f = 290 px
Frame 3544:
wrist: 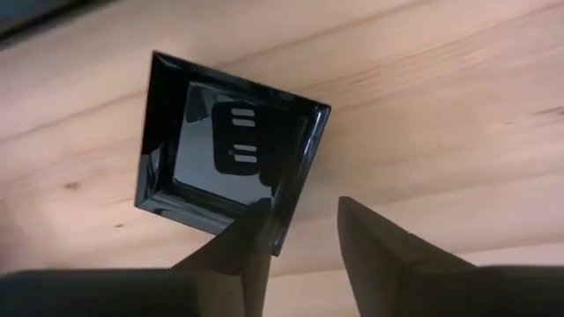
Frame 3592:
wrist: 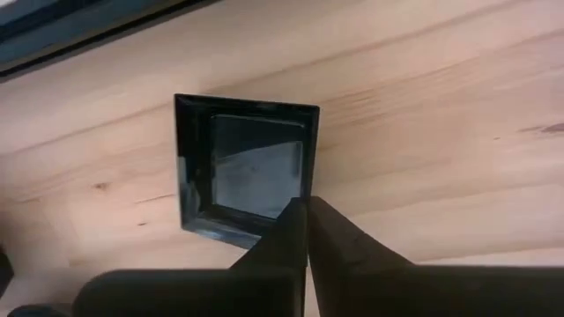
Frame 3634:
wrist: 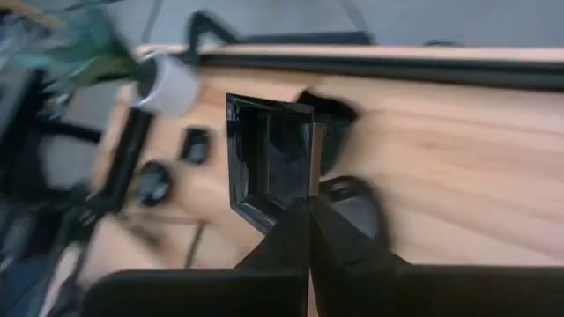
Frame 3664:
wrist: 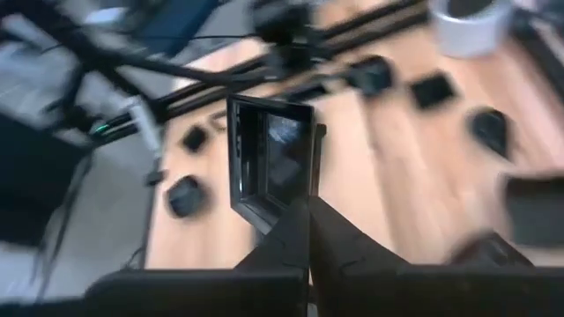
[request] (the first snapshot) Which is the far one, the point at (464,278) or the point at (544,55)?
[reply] The point at (544,55), I'd say.
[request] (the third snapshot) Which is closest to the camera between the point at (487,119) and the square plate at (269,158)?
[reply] I'd say the square plate at (269,158).
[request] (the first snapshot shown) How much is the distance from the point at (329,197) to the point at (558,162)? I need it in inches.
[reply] Somewhere around 3.3 inches.
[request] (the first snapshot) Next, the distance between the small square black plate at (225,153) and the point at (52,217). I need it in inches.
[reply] Roughly 4.3 inches.
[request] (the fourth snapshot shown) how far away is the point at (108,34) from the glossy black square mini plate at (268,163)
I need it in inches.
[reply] Roughly 24.4 inches.
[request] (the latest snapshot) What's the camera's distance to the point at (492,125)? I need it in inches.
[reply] Depth: 15.5 inches.
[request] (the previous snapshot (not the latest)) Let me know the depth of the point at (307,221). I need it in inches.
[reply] About 3.2 inches.
